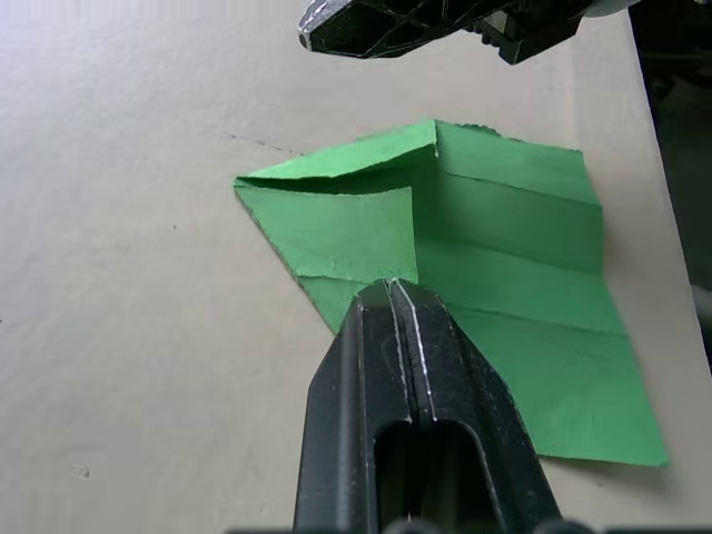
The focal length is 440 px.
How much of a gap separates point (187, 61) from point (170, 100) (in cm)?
2.6

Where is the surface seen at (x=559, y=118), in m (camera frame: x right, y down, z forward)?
(0.108, -0.078, 0.230)

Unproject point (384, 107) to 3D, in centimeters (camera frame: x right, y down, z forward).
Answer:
(1.4, -7.3, 20.3)

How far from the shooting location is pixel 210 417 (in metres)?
0.119

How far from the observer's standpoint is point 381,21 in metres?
0.122

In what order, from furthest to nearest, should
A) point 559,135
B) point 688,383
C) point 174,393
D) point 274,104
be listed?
point 559,135 → point 274,104 → point 688,383 → point 174,393

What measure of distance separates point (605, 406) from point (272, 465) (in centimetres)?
11.1

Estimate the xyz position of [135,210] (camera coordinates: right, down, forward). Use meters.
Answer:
(-0.073, -0.018, 0.146)

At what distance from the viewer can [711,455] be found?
13.9cm

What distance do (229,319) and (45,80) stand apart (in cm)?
12.2

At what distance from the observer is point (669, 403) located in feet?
0.495

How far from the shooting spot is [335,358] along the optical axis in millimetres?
69

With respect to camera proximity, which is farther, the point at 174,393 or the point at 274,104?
the point at 274,104

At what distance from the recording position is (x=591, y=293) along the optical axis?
0.566 ft

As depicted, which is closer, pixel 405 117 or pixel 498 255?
pixel 498 255

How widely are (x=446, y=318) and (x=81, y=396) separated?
0.100 meters

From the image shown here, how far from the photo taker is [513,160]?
0.203 m

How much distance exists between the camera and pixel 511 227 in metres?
0.180

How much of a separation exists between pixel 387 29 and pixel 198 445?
0.411 feet

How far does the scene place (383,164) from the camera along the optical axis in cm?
17.9

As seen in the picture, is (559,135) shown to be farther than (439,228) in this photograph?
Yes

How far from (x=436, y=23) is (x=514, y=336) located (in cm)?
10.3

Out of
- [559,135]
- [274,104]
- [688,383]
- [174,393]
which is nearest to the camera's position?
[174,393]
